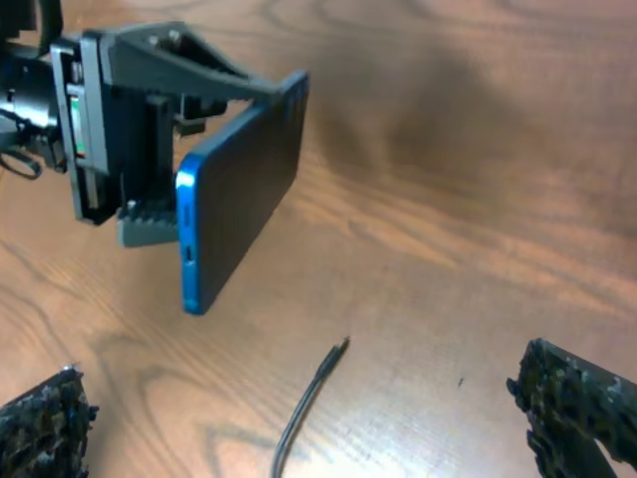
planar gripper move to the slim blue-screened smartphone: left 2.2 cm, up 2.0 cm
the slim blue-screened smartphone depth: 18.0 cm
